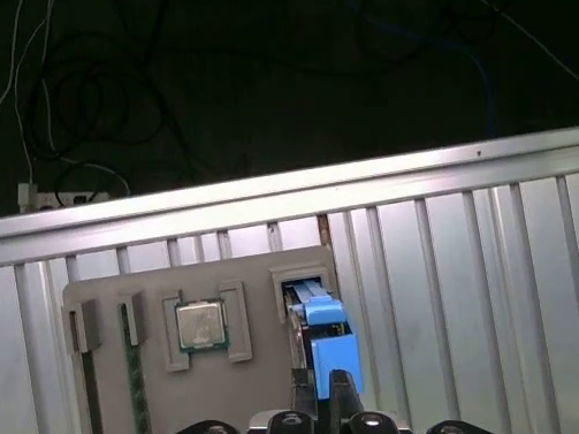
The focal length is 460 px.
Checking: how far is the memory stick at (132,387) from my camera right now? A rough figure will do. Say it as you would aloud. thirty-two centimetres
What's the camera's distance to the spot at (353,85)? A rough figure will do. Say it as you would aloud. one hundred twenty centimetres
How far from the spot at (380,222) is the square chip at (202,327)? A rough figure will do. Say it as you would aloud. sixteen centimetres
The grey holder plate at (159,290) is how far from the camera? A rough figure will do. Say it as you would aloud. thirty-five centimetres
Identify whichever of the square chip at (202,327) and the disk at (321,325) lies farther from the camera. the square chip
